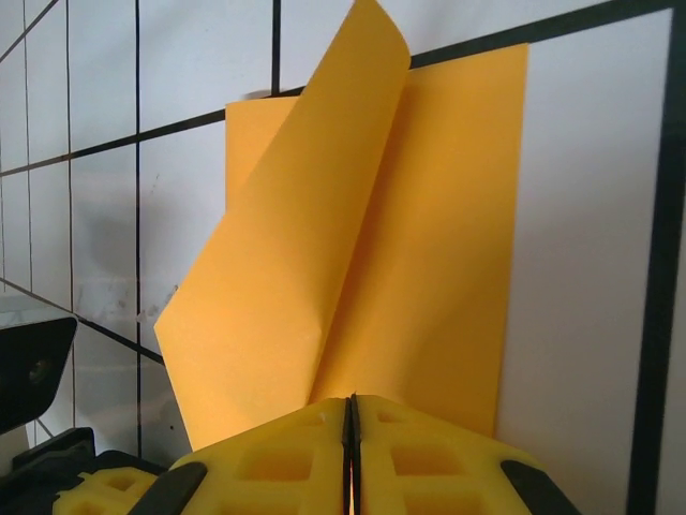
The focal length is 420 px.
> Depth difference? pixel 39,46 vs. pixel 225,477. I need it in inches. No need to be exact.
9 inches.
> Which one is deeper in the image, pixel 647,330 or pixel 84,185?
Pixel 84,185.
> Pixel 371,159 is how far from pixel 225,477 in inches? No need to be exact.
3 inches.
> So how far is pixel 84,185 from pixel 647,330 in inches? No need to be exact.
11 inches.
